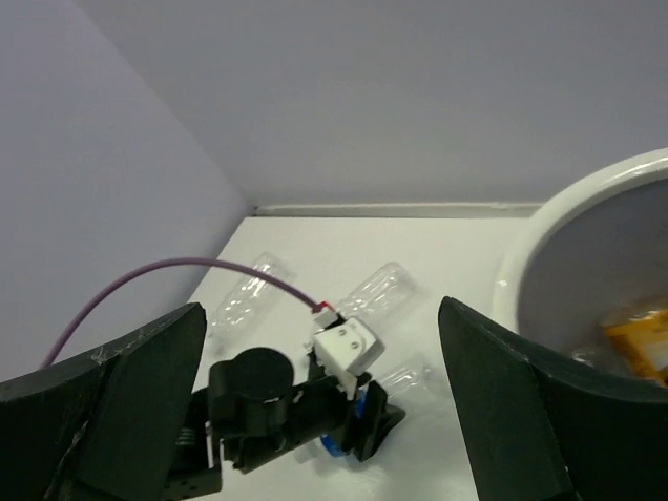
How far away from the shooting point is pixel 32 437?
64mm

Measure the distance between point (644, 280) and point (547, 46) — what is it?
0.298 metres

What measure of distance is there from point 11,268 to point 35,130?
0.767 ft

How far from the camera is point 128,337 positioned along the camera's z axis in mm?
107

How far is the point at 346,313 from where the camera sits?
0.683 m

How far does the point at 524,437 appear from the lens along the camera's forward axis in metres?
0.082

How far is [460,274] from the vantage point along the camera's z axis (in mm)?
641

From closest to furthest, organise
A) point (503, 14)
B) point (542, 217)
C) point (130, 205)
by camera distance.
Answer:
point (542, 217) → point (503, 14) → point (130, 205)

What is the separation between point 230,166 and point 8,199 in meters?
0.429

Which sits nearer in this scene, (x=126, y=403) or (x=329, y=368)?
(x=126, y=403)

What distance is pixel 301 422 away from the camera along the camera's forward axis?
1.286 ft

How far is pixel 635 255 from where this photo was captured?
0.318 m

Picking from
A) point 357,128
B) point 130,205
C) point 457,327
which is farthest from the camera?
point 130,205

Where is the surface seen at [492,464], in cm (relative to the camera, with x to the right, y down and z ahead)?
(3.8, 5.2, 9.9)

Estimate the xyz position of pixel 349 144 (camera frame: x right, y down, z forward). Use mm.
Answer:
(28, -191, 750)

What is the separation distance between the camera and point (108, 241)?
2.636 ft

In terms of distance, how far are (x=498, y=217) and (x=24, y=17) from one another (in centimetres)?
83.7

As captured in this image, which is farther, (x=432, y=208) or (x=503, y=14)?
(x=432, y=208)

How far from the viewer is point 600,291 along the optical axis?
330 millimetres

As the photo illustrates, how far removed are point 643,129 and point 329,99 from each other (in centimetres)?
43.8

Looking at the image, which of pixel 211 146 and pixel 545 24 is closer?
pixel 545 24

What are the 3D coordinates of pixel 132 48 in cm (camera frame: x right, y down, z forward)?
(-38.1, -38.2, 78.4)

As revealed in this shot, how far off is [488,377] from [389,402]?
0.483 meters
